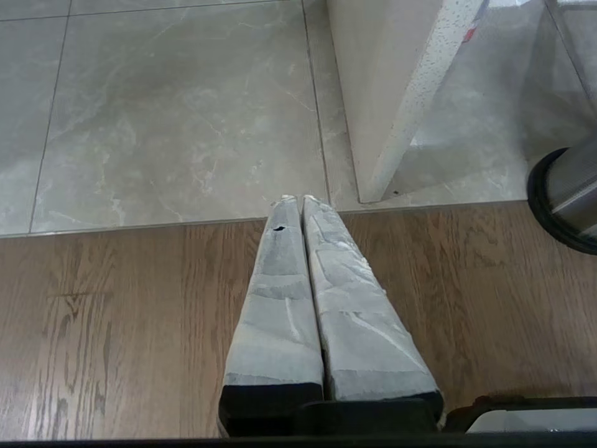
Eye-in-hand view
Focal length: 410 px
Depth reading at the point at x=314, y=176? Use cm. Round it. Depth: 84 cm.
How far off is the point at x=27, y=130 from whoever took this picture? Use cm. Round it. 85 cm from the camera.
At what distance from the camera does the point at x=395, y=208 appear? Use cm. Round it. 82 cm.
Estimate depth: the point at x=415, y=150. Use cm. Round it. It's about 88 cm away.
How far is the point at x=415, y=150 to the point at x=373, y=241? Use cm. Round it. 23 cm
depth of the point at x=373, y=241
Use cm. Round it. Around 79 cm.
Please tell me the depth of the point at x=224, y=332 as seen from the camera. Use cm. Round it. The point at x=224, y=332 sits about 71 cm away.
